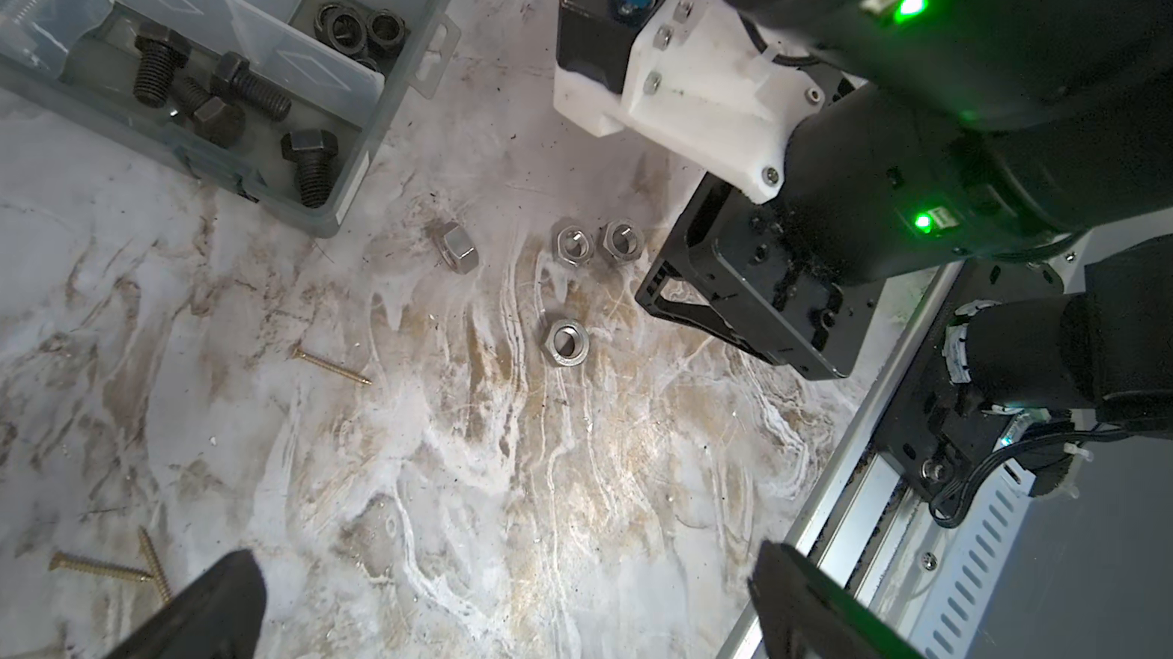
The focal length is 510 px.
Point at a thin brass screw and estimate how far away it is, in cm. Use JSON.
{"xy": [299, 353], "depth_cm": 24.9}
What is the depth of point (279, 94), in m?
0.261
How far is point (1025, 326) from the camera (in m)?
0.304
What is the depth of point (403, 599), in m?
0.245
